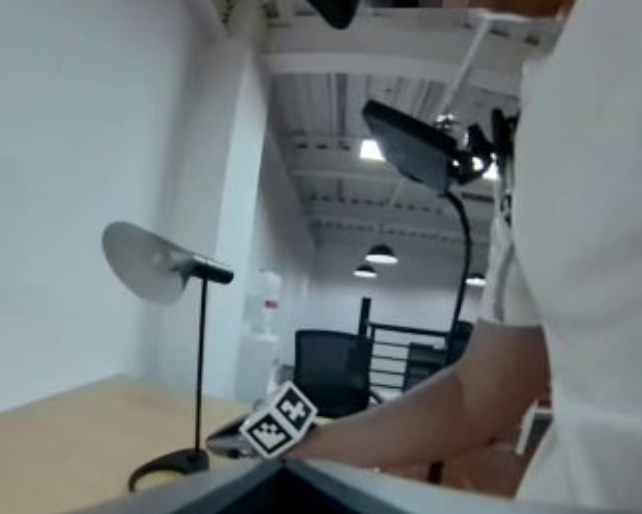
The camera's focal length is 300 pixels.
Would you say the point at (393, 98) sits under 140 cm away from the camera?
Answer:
nope
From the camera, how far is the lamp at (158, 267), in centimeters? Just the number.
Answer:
38.9
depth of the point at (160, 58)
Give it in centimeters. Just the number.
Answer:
110.4
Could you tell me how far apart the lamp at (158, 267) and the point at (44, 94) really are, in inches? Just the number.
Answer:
29.4
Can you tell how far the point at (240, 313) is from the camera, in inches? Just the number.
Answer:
66.5
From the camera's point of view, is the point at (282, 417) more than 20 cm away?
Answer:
yep
